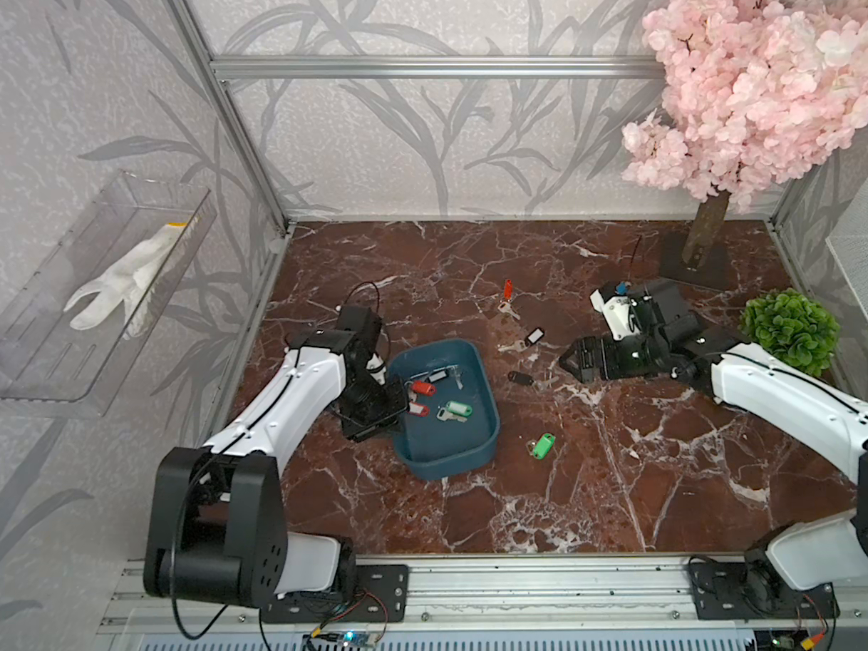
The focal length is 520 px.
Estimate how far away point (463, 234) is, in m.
1.21
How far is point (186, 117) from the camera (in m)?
0.93
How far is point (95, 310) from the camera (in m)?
0.67
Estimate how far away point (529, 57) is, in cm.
97.1
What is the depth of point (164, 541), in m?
0.42
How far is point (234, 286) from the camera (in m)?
1.09
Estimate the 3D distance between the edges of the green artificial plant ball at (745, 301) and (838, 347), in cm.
15.7
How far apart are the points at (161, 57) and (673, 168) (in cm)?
84.0
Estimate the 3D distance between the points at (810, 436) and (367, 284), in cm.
85.9
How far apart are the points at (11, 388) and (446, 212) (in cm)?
82.7
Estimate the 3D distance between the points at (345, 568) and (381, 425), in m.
0.18
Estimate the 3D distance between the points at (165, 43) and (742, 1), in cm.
93.6
